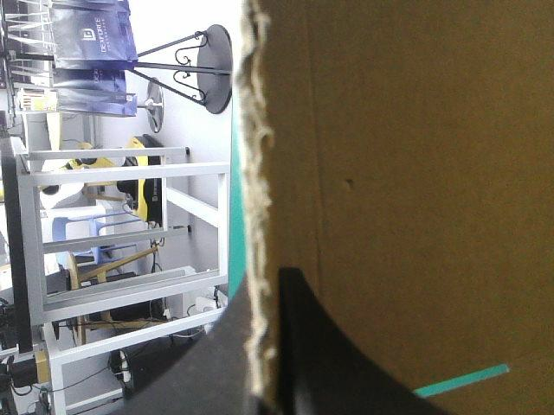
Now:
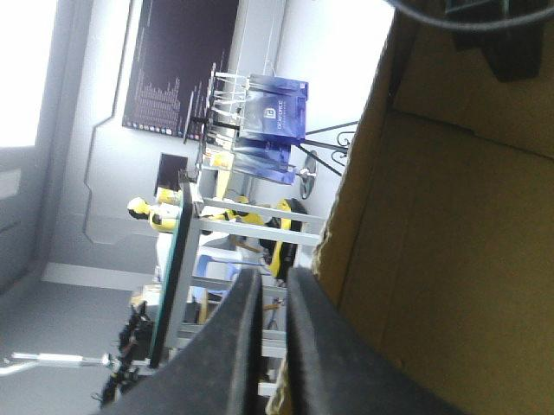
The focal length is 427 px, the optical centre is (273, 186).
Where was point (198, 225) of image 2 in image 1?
[30, 181]
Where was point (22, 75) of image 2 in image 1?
out of view
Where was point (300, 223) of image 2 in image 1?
[158, 157]
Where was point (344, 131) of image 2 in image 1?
[182, 48]
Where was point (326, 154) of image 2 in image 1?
[168, 76]
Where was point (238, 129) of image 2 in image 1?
[52, 59]
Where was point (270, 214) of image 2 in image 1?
[122, 155]
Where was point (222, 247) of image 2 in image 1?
[78, 205]
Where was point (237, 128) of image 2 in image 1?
[51, 58]
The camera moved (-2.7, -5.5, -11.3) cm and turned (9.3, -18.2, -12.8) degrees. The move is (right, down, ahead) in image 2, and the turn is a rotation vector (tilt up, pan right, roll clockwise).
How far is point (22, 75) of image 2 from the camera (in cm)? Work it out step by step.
In image 1: out of view, so can't triangulate
Depth ≈ 390.7 cm
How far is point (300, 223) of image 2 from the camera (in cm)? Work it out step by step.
In image 1: (158, 157)
Lens distortion: small
Corrected for the turn = (158, 157) rotated by (-9.3, 18.2, 12.8) degrees = (297, 217)
Parallax in y = 217 - 223 = -6 px, too small to triangulate
Depth ≈ 359.9 cm
